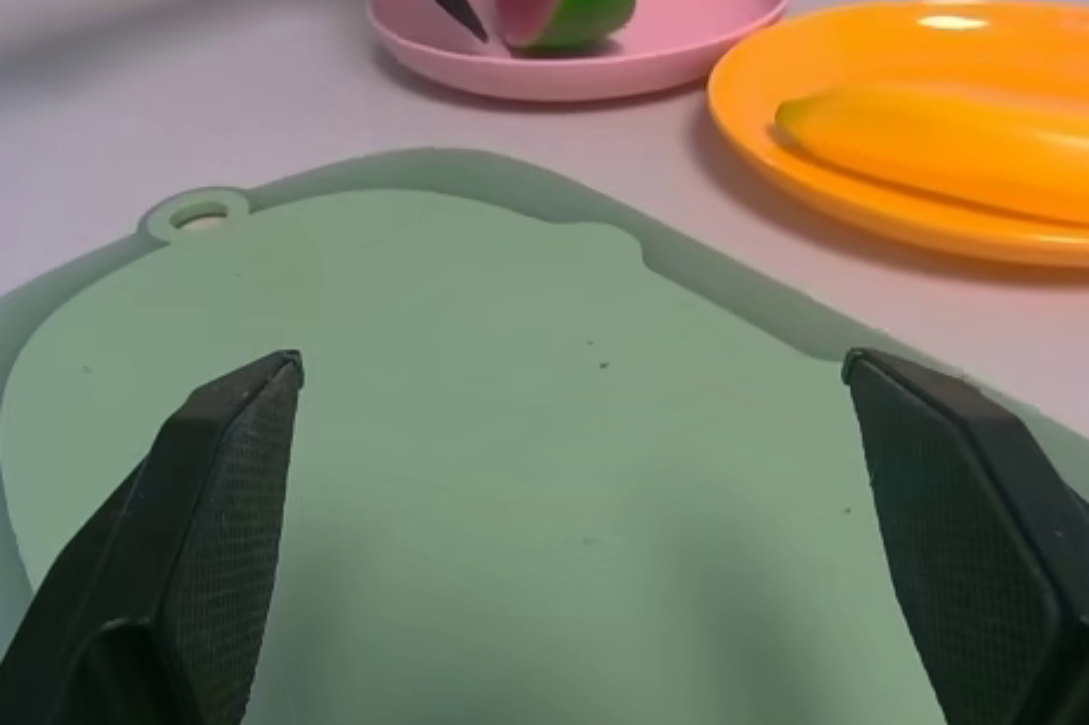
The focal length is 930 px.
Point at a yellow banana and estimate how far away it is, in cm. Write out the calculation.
Pixel: (1064, 164)
Edge pixels: (1016, 210), (1027, 102)
Apparent span = √((1027 - 1016)² + (210 - 102)²) = 109 px
Real span ≈ 3.2 cm
Depth = focal length × real span / apparent span = 930 × 3.2 / 109 = 27.3 cm
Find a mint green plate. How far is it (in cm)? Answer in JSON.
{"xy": [582, 534], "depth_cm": 20.2}
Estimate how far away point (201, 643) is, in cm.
8.7
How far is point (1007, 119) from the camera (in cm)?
26.3
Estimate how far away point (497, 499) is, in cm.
21.1
